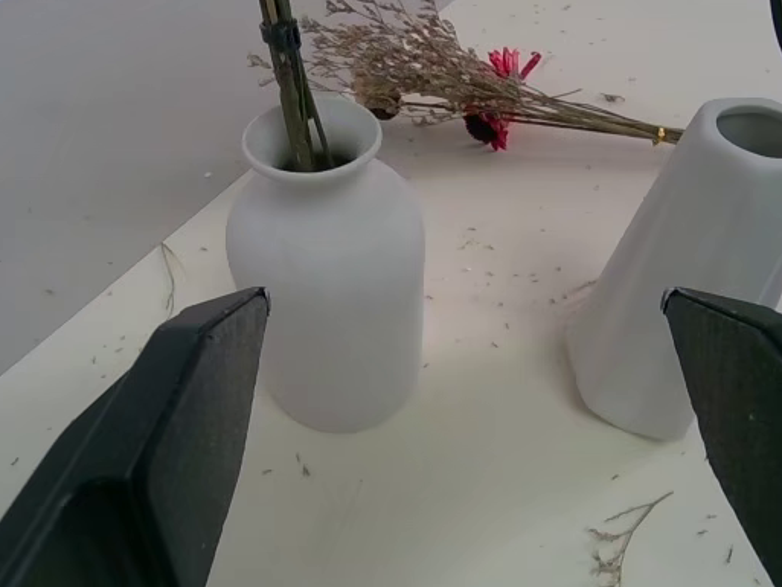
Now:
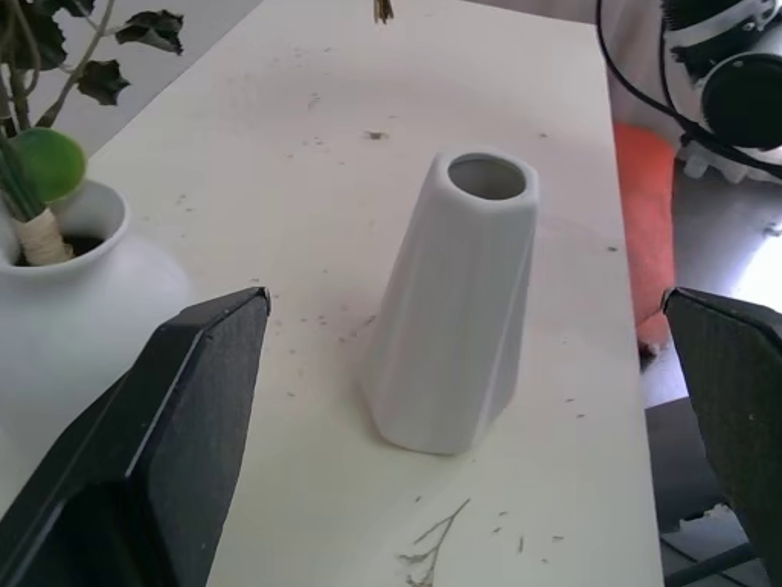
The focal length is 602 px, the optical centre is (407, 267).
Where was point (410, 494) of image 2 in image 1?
[608, 470]
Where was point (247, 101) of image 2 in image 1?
[481, 55]
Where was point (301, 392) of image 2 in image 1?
[505, 345]
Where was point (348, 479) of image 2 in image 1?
[543, 439]
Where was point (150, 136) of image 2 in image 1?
hidden
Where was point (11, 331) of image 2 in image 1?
[269, 230]
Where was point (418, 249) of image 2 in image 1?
[667, 206]
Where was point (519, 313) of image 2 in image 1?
[774, 295]
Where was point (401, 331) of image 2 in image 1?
[630, 295]
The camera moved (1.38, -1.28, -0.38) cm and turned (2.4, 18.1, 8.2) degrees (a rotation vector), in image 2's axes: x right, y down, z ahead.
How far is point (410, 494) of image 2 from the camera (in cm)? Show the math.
Same point in image 1: (608, 470)
Lens distortion: small
With the camera's turn undone = (608, 470) rotated by (-2.4, -18.1, -8.2) degrees = (440, 469)
Shift in x = 440 - 410 = 30 px
Pixels from centre = 440 - 407 = 33 px
Depth = (focal length × move right - pixels from centre × move ahead) / shift = (602 × 1.38 - 33 × (-0.38)) / 30 = (830.76 - (-12.54)) / 30 = 843.3 / 30 = 28.1 cm
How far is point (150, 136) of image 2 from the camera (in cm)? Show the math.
Same point in image 1: hidden, so can't triangulate
Estimated depth ≈ 45.4 cm
